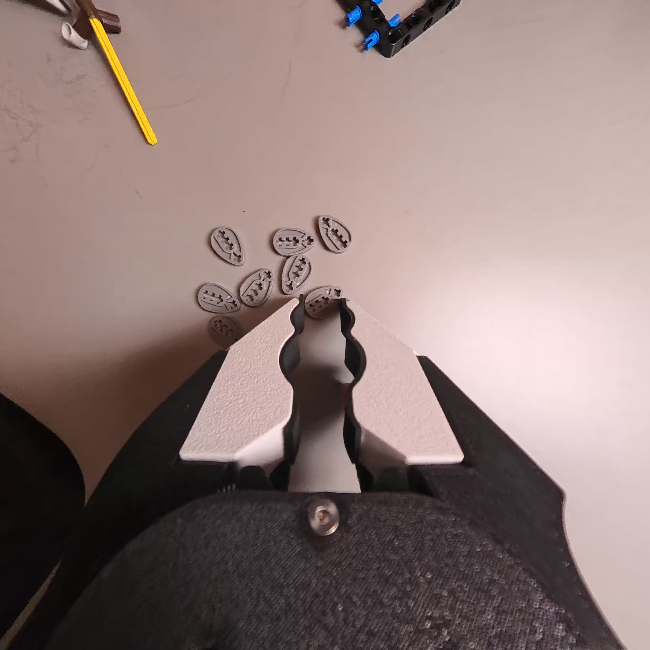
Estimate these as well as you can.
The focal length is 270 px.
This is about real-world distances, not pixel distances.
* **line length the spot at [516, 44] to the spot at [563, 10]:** 1.3in
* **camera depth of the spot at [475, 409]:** 2.9in
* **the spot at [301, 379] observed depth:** 6.1in
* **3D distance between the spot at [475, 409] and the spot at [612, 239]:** 6.6in
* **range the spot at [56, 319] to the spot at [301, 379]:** 5.6in
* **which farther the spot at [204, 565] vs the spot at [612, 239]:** The spot at [612, 239]
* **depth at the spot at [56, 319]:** 6.1in
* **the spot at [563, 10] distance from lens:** 6.3in
